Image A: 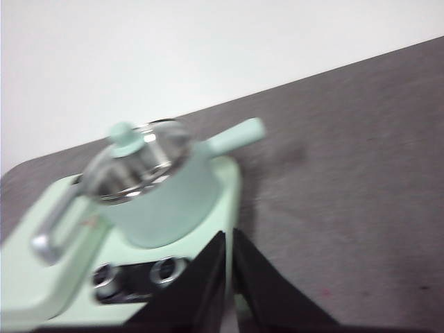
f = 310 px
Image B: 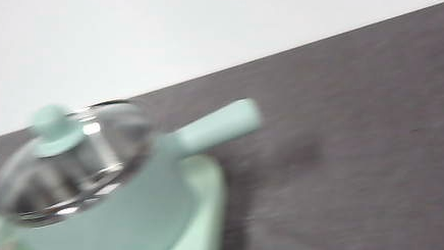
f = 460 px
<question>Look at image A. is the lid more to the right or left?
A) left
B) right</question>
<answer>A</answer>
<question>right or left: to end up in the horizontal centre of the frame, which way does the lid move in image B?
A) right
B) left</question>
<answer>A</answer>
